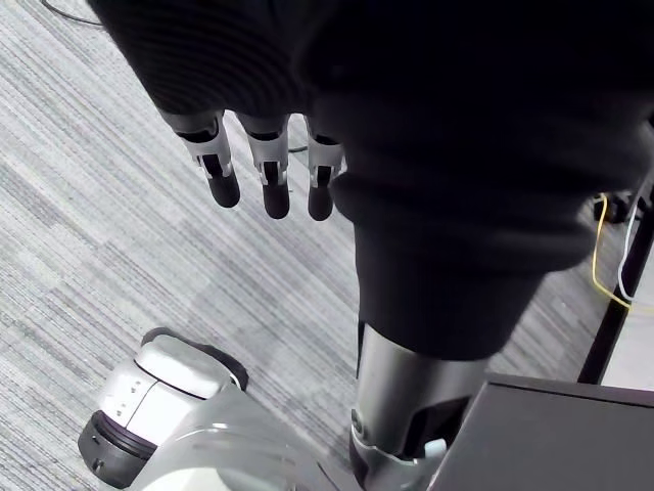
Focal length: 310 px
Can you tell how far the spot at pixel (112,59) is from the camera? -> Roughly 0.566 m.
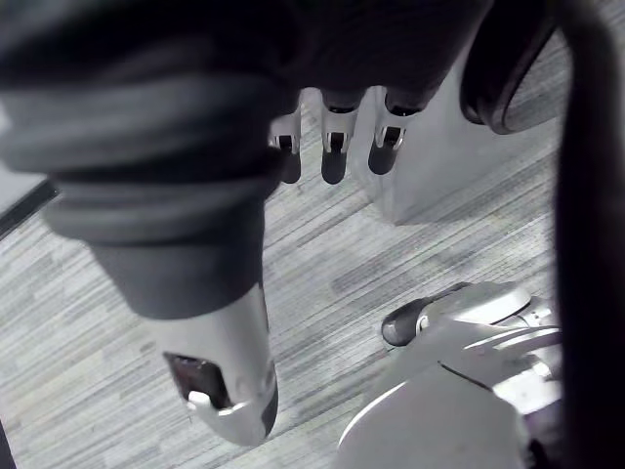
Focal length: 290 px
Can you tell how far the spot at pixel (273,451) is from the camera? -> Roughly 0.620 m.
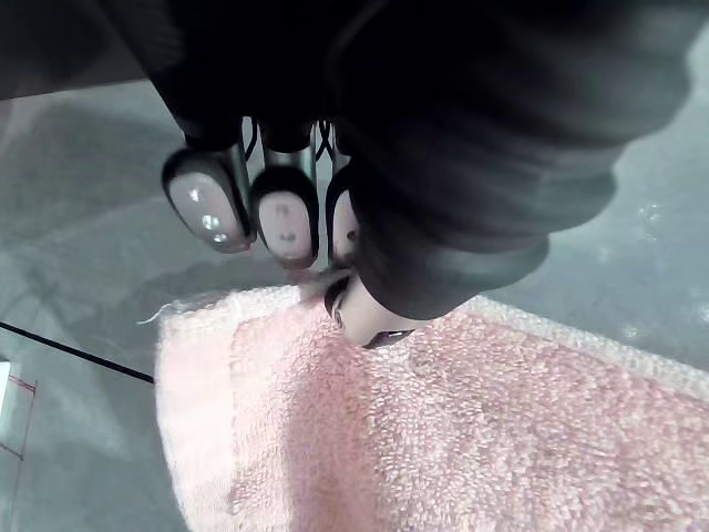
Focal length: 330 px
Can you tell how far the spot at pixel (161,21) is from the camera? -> Roughly 0.058 m.
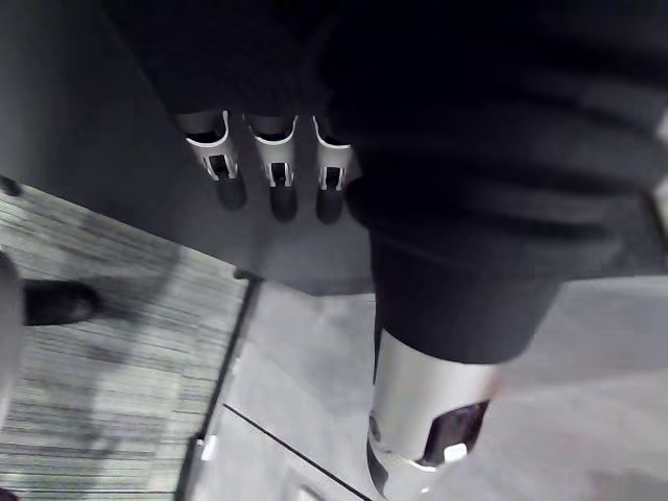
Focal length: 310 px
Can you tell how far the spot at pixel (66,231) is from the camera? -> Roughly 0.517 m.
